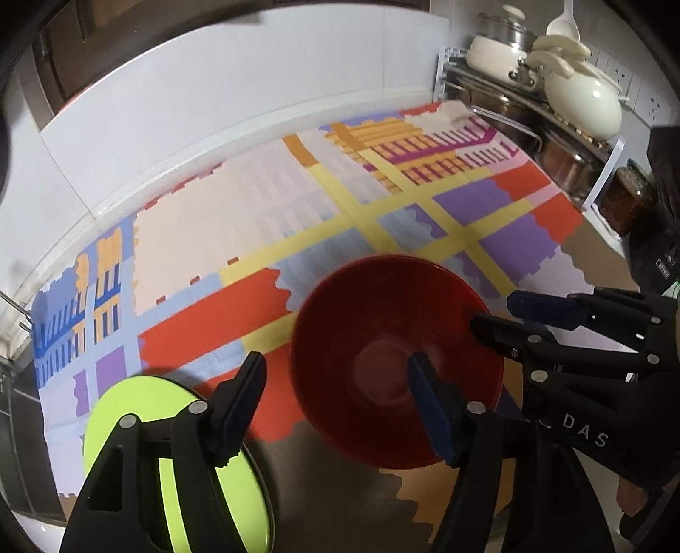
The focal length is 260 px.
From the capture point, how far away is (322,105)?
0.368 meters

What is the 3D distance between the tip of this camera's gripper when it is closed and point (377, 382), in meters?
0.057

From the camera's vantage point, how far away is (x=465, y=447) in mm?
61

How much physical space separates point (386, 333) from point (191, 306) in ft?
0.640

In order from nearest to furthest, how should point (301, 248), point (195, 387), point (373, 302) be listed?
point (373, 302) < point (195, 387) < point (301, 248)

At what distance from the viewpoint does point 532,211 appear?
0.946ft

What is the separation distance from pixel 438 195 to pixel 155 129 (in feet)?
1.356

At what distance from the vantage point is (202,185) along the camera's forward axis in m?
0.329

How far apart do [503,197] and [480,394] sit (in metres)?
0.302

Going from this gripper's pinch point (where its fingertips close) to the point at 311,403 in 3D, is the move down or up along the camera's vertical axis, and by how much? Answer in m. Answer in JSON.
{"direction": "down", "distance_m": 0.025}

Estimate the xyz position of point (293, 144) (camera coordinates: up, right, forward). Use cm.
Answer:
(22.9, -6.9, 36.4)

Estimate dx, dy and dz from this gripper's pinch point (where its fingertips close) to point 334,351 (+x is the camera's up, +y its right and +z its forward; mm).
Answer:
(-5, -1, 35)

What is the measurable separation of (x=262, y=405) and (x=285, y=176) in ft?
0.942

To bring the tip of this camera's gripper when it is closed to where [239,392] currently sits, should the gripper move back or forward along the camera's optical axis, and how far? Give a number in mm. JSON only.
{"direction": "back", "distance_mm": 45}

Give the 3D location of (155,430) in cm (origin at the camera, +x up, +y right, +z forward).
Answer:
(-4.8, -6.1, 6.3)

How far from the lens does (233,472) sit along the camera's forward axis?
142 millimetres

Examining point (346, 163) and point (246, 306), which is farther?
point (346, 163)

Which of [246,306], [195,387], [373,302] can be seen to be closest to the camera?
[373,302]

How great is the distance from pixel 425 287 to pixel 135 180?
43.3 centimetres

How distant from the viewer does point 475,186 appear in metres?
0.312

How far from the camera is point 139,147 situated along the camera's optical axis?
262 millimetres

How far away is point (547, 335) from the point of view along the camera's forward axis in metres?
0.093

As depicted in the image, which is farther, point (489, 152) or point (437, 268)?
point (489, 152)

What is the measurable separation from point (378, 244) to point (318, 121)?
0.276 metres

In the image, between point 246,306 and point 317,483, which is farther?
point 246,306

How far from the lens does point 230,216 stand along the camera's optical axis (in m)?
0.298

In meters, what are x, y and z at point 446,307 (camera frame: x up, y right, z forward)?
(-0.012, 0.071, 0.159)
